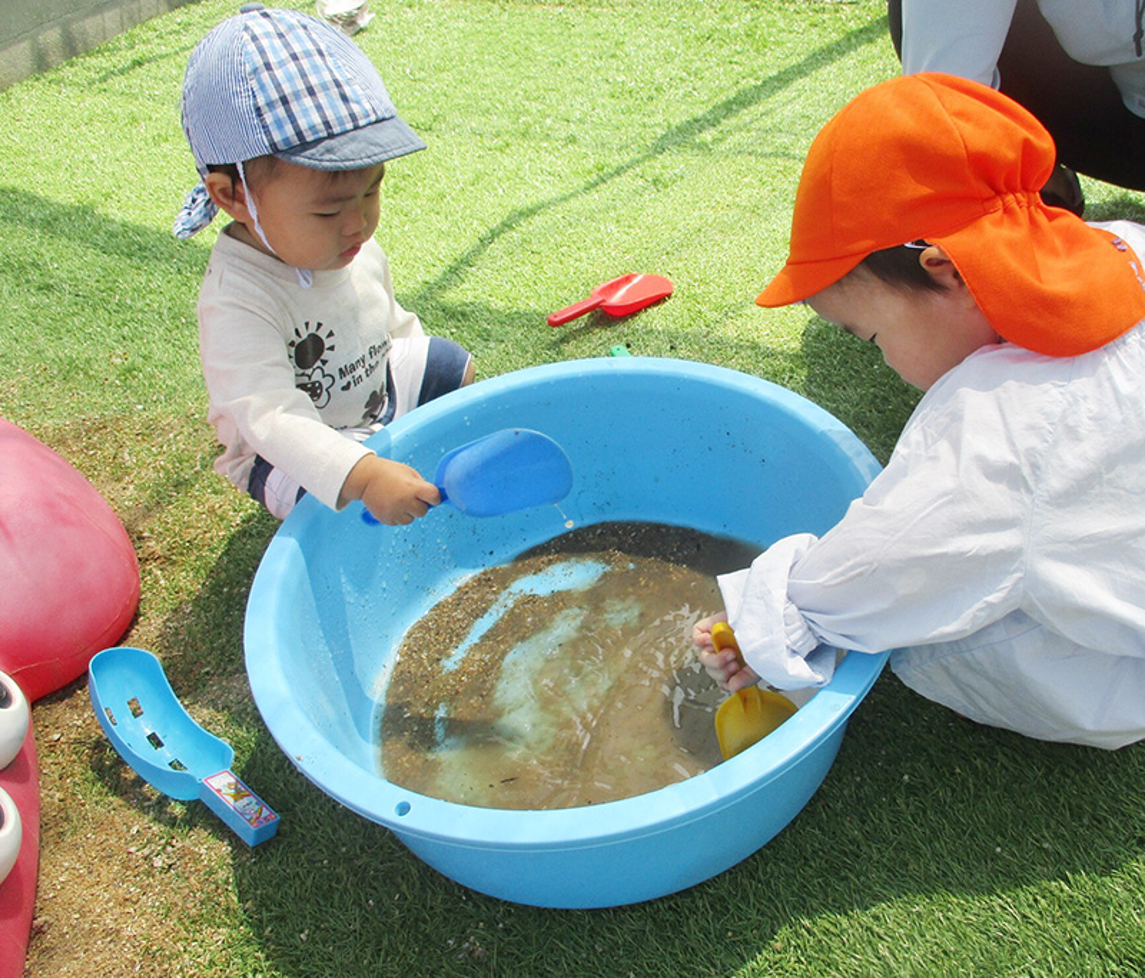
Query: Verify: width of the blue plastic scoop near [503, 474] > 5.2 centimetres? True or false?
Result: true
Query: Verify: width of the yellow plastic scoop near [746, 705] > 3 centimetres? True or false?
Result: true
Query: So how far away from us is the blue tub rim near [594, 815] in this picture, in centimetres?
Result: It's roughly 114.5 centimetres from the lens.
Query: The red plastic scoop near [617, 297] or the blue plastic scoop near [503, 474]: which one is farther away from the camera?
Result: Probably the red plastic scoop.
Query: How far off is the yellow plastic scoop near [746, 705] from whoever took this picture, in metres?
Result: Maybe 1.362 metres.
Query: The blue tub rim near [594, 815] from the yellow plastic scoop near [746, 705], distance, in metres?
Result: roughly 0.264 metres
